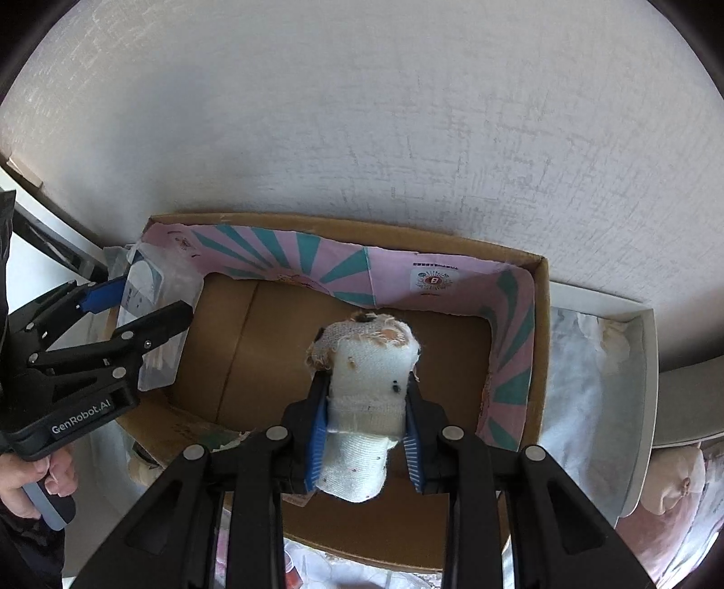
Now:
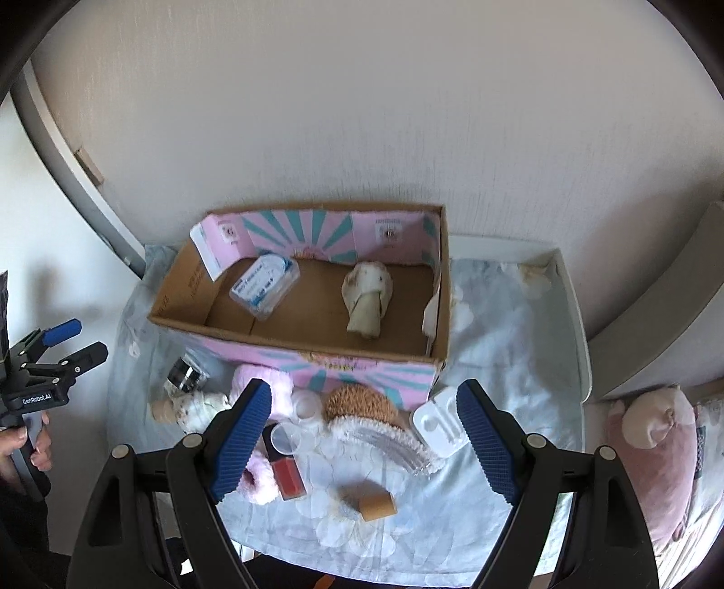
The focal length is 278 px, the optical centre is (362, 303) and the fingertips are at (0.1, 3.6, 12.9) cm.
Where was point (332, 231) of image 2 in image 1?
[334, 264]
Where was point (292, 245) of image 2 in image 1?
[273, 270]
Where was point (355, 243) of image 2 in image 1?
[373, 286]
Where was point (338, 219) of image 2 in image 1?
[343, 250]
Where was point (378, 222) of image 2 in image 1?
[418, 265]
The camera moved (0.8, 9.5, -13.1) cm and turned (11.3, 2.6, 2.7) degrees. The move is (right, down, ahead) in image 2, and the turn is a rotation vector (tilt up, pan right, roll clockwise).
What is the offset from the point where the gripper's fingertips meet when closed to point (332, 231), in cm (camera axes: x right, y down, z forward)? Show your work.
In image 1: (334, 264)
Lens distortion: small
Without the rotation = (334, 264) rotated by (-11.3, -2.6, -2.7) degrees = (321, 321)
Parallax in y = 321 - 231 = 90 px
Pixels from centre = 321 - 303 = 18 px
Depth = (focal length * move down - pixels from centre * move ahead) / parallax = (278 * 9.5 - 18 * (-13.1)) / 90 = (2641 - (-235.8)) / 90 = 2876.8 / 90 = 32.0 cm
Right of the camera ≈ -3.6 cm
Down from the camera ≈ -8.5 cm
Offset = (right, down, depth) - fingertips = (-3.6, -8.5, 32.0) - (0.1, 3.6, 12.9) = (-3.7, -12.1, 19.1) cm
Between the fingers? no
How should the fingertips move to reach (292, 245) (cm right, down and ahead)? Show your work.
In image 1: (273, 270)
Lens distortion: small
Without the rotation = (273, 270) rotated by (-11.3, -2.6, -2.7) degrees = (259, 330)
Parallax in y = 330 - 245 = 85 px
Pixels from centre = 330 - 303 = 27 px
Depth = (focal length * move down - pixels from centre * move ahead) / parallax = (278 * 9.5 - 27 * (-13.1)) / 85 = (2641 - (-353.7)) / 85 = 2994.7 / 85 = 35.2 cm
Right of the camera ≈ -9.3 cm
Down from the camera ≈ -7.6 cm
Offset = (right, down, depth) - fingertips = (-9.3, -7.6, 35.2) - (0.1, 3.6, 12.9) = (-9.4, -11.2, 22.3) cm
Between the fingers? no
